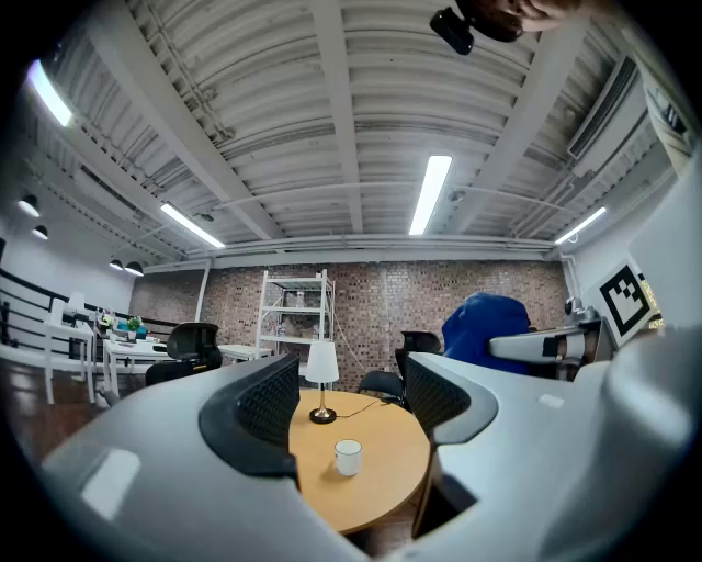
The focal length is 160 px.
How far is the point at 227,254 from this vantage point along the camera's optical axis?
3062mm

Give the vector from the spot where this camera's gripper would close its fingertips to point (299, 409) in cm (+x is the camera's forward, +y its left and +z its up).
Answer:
(59.4, 28.5, -64.0)

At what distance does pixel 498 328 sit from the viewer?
0.152m

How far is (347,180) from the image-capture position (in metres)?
1.665

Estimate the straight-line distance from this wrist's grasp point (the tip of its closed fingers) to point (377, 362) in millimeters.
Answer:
2683

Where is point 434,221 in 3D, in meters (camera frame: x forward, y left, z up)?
(2.682, -1.445, 0.988)

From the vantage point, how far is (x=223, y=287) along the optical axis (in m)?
3.097

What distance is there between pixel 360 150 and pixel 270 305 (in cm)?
280.6

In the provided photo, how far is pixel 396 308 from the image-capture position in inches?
104.98

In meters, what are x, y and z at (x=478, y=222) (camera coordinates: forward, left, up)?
(2.574, -2.336, 1.019)

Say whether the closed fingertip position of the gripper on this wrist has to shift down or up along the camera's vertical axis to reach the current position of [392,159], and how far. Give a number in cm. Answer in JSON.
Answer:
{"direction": "up", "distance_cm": 137.7}

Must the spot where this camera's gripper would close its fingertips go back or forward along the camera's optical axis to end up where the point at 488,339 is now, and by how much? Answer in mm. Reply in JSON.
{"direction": "forward", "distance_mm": 44}

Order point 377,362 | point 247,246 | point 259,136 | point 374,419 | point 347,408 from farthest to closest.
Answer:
point 247,246, point 377,362, point 259,136, point 347,408, point 374,419

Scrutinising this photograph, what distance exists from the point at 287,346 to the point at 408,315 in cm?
209.6

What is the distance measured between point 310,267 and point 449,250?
2625 millimetres

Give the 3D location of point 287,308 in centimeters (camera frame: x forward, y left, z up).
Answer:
(212.8, 88.1, -43.4)

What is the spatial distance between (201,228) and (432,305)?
150.86 inches

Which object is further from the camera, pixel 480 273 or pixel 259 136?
pixel 480 273

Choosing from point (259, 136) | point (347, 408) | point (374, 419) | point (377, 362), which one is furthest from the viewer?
point (377, 362)

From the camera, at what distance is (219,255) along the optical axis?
313.8 cm

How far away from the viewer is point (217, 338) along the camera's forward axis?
8.982ft

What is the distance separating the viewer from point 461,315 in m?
0.185

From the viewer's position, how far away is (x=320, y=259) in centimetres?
300.7

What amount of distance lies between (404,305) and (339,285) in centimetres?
115.1

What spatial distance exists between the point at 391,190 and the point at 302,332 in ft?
7.872

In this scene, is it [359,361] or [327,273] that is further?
[327,273]

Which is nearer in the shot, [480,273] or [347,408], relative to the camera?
[347,408]
